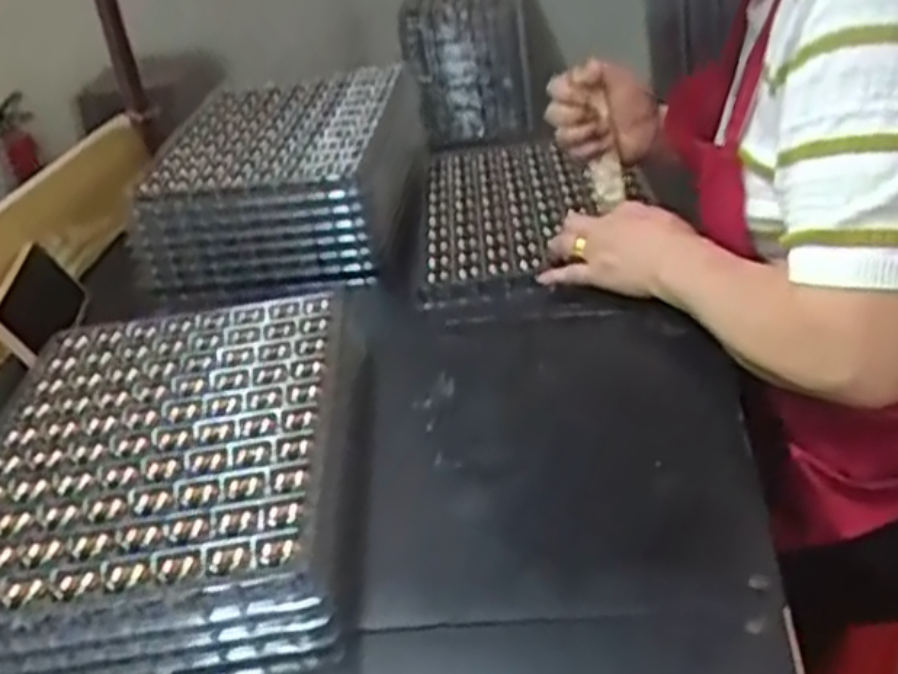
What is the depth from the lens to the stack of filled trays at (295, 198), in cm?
113.0
